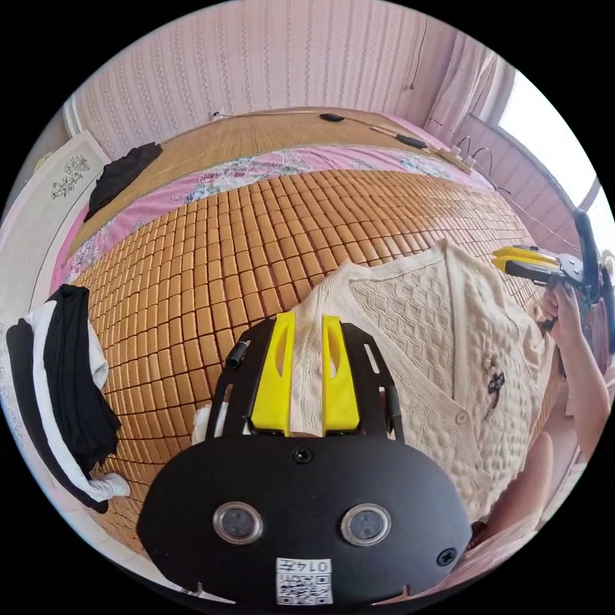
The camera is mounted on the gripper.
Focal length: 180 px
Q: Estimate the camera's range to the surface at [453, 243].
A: 26.2 cm
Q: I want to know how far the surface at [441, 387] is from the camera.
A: 19.2 cm
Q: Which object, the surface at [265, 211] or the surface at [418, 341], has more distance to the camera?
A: The surface at [265, 211]
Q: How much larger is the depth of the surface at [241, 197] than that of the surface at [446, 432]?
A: 13.1 cm
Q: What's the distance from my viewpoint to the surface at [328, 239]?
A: 26.1 cm
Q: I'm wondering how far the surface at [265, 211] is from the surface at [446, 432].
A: 44.0 cm
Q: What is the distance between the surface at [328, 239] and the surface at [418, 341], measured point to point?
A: 19.6 cm
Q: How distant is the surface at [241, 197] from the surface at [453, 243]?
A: 42.0 cm
